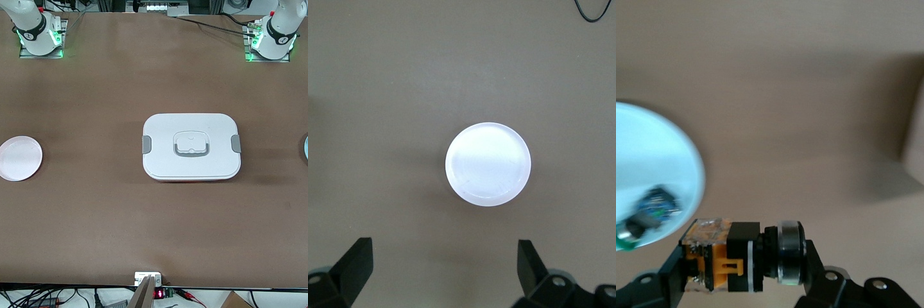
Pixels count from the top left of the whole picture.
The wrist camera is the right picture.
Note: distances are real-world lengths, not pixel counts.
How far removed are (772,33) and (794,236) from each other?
22.5 centimetres

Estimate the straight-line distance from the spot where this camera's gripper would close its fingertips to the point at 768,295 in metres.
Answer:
0.371

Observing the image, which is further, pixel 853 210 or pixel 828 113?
pixel 853 210

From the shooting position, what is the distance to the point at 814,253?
0.137 meters

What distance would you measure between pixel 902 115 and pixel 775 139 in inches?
8.26

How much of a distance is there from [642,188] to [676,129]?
86mm

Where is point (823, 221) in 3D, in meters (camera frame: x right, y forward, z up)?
(0.094, 0.435, -0.118)

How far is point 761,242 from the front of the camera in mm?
130

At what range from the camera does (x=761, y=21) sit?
0.867 ft

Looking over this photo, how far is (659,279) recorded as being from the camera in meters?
0.111

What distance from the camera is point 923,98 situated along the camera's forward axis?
36.5 cm

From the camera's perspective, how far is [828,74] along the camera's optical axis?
1.042ft

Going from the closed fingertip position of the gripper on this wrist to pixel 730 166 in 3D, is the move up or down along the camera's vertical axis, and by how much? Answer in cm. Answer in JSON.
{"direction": "up", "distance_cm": 4.8}

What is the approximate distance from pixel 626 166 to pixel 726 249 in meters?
0.209

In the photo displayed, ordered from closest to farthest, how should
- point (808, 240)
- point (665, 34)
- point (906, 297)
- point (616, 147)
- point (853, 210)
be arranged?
1. point (906, 297)
2. point (808, 240)
3. point (665, 34)
4. point (616, 147)
5. point (853, 210)

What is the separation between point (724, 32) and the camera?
0.257m

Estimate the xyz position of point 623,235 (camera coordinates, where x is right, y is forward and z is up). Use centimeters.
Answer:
(-17.2, 28.3, -9.6)

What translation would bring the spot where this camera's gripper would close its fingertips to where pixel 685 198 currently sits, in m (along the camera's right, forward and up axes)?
(-0.092, 0.149, 0.008)

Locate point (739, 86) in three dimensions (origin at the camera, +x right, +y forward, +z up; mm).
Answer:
(-35, 286, 77)

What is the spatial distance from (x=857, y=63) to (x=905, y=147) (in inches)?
6.91

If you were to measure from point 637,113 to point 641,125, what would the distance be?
0.049 ft

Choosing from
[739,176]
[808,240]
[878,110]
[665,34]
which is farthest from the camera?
[878,110]

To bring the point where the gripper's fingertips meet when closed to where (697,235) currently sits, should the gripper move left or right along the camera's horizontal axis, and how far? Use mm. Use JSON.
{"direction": "left", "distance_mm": 24}

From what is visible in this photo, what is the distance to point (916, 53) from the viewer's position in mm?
348

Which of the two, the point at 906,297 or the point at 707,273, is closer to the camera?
the point at 906,297

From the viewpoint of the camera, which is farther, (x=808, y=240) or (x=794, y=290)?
(x=794, y=290)

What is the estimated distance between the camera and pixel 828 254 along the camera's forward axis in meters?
0.479
